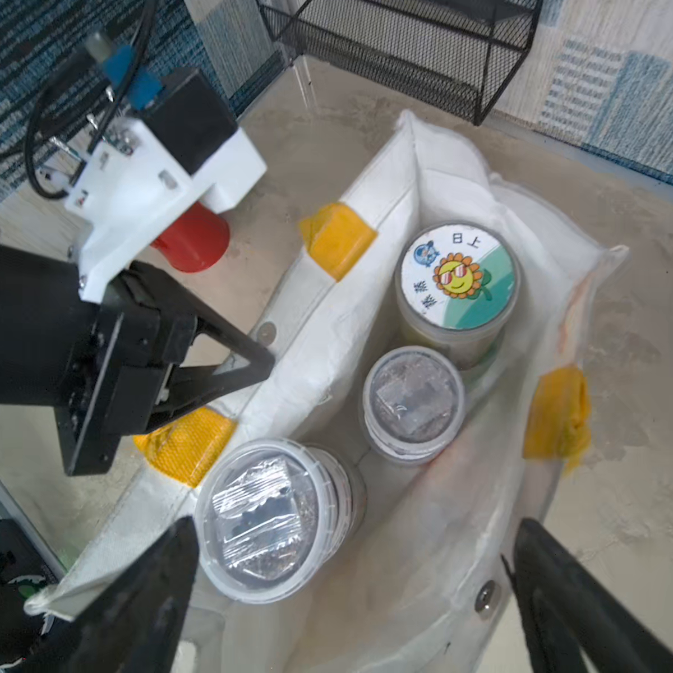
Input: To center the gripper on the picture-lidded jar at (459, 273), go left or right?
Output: Right
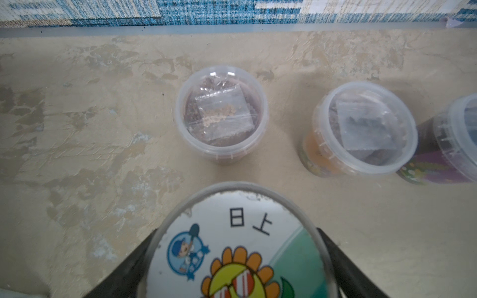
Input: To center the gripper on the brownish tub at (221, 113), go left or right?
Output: Left
